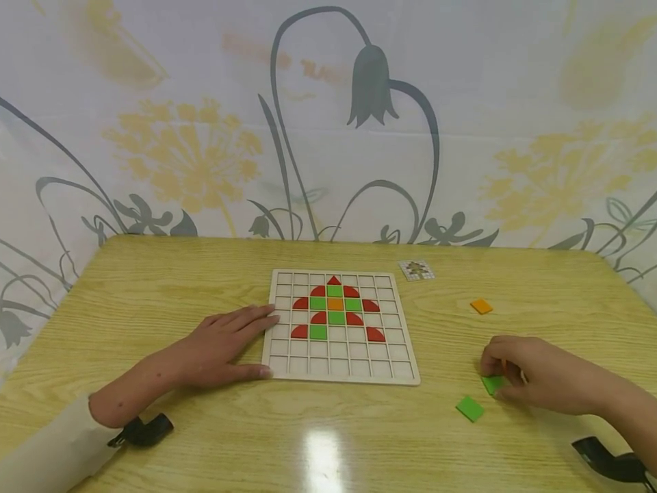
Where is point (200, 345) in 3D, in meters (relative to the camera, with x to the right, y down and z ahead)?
(-0.166, 0.143, 0.410)

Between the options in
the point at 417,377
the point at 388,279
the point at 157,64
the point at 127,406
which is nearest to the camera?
the point at 127,406

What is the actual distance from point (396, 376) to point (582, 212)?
1.518 feet

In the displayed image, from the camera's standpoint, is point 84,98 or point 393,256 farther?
point 393,256

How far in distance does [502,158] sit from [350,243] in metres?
0.301

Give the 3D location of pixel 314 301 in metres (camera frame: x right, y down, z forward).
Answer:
(-0.024, 0.104, 0.562)

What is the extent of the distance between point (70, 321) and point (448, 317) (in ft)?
2.047

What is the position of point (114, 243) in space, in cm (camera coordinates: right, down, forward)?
(-44.7, -0.7, 64.0)

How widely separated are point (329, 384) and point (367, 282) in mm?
212

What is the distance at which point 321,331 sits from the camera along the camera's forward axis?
1.719ft

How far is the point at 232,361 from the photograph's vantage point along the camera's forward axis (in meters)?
0.472

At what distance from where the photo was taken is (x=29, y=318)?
0.447m

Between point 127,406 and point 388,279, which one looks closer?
point 127,406

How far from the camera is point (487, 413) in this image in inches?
18.10

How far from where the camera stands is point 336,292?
58.4 centimetres

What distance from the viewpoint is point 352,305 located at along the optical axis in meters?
0.566

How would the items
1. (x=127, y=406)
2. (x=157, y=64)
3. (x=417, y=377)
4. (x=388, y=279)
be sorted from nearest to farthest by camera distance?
(x=127, y=406) → (x=157, y=64) → (x=417, y=377) → (x=388, y=279)

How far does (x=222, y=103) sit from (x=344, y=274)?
37.1 centimetres

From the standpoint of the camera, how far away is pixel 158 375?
0.360m

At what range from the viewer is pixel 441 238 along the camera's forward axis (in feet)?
2.276

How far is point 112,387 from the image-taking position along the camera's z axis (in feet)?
1.133

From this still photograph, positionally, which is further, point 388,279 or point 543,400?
point 388,279

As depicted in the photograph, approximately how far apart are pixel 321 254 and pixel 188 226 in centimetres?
28.2
